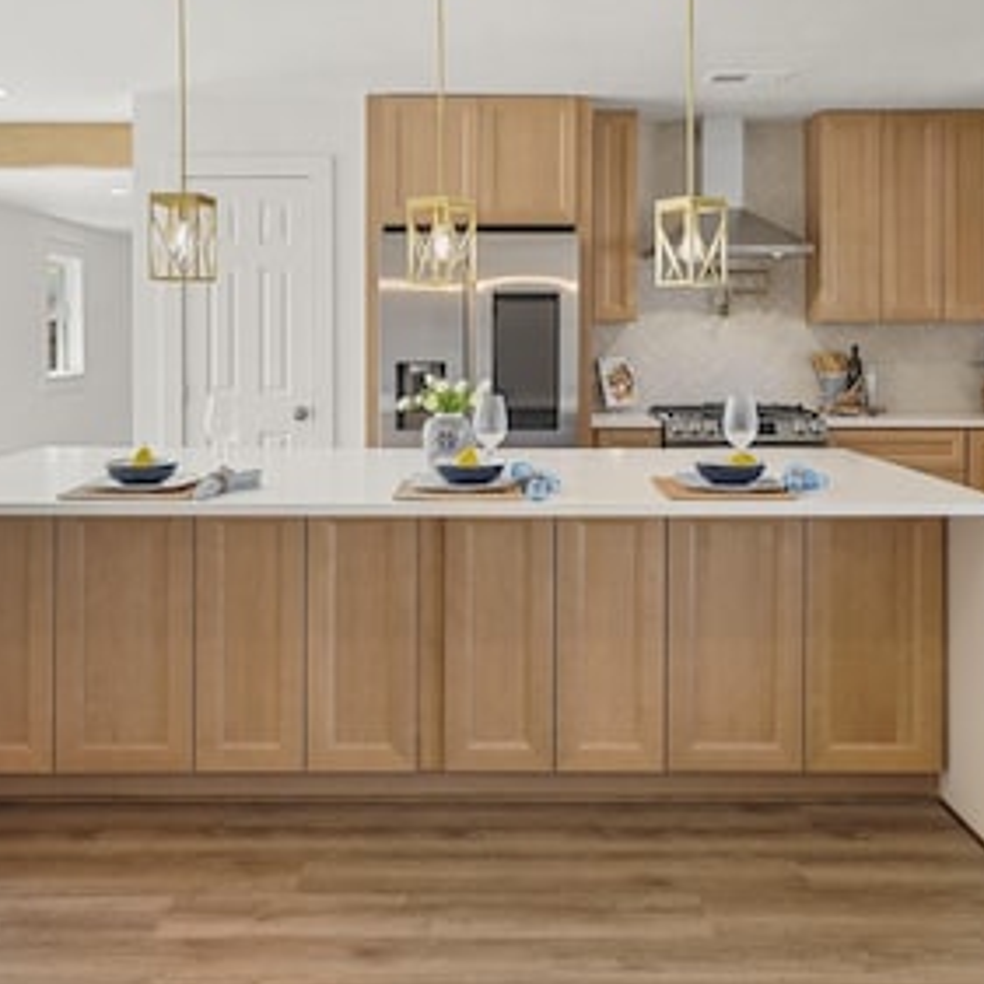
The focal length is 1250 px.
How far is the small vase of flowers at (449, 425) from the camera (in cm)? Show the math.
Endpoints: (397, 405), (482, 405)
Physical size ≈ 22.8 cm
Apparent size = 482 - 397 = 85 px
Depth = focal length * physical size / apparent size = 1250 * 22.8 / 85 = 335.3 cm
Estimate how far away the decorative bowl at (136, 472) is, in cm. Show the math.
Endpoints: (105, 469), (177, 469)
Physical size ≈ 18.1 cm
Apparent size = 177 - 105 = 72 px
Depth = focal length * physical size / apparent size = 1250 * 18.1 / 72 = 314.2 cm
